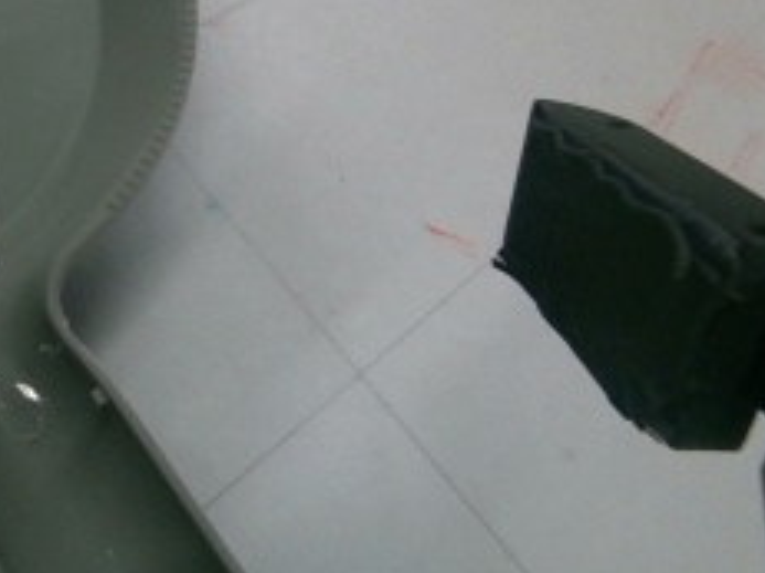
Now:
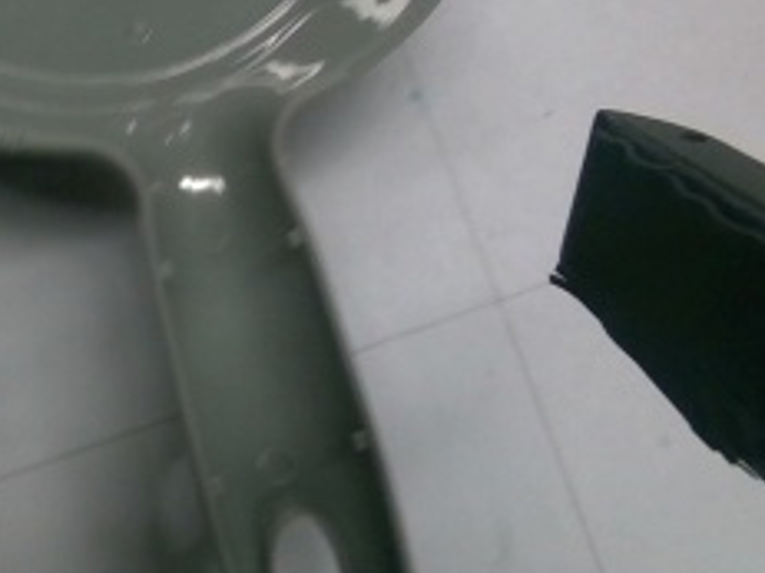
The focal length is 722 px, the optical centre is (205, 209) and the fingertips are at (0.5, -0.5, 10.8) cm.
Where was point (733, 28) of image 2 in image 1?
[475, 51]
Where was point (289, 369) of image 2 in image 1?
[145, 538]
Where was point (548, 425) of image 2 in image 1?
[455, 484]
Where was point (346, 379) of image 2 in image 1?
[203, 537]
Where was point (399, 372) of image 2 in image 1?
[285, 485]
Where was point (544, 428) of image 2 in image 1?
[453, 489]
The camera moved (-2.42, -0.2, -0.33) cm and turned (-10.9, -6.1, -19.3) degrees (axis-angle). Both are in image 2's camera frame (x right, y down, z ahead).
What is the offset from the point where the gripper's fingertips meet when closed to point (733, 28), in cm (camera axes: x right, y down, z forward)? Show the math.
Same point in image 1: (475, 51)
Lens distortion: small
Without the rotation = (475, 51) rotated by (10.9, 6.1, 19.3) degrees = (648, 15)
Shift in x = 648 - 733 = -85 px
Pixels from centre = 648 - 205 = 443 px
Depth = (focal length * move right - pixels from centre * move ahead) / shift = (722 * (-2.42) - 443 * (-0.33)) / (-85) = (-1747.24 - (-146.19)) / (-85) = -1601.05 / (-85) = 18.8 cm
Right of the camera ≈ 13.9 cm
Down from the camera ≈ -4.8 cm
Offset = (right, down, depth) - fingertips = (13.9, -4.8, 18.8) - (0.5, -0.5, 10.8) = (13.4, -4.3, 8.0) cm
If I closed now, would that point be between the fingertips? no
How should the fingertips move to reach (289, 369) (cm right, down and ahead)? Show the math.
Same point in image 1: (145, 538)
Lens distortion: small
Without the rotation = (145, 538) rotated by (10.9, 6.1, 19.3) degrees = (146, 361)
Shift in x = 146 - 289 = -143 px
Pixels from centre = 146 - 205 = -59 px
Depth = (focal length * move right - pixels from centre * move ahead) / shift = (722 * (-2.42) - (-59) * (-0.33)) / (-143) = (-1747.24 - 19.47) / (-143) = -1766.71 / (-143) = 12.4 cm
Right of the camera = (x - centre x) * depth / focal length = (289 - 205) * 12.4 / 722 = 1.4 cm
Down from the camera = (y - centre y) * depth / focal length = (369 - 209) * 12.4 / 722 = 2.7 cm
Offset = (right, down, depth) - fingertips = (1.4, 2.7, 12.4) - (0.5, -0.5, 10.8) = (0.9, 3.2, 1.6) cm
If I closed now, would that point be between the fingertips? no
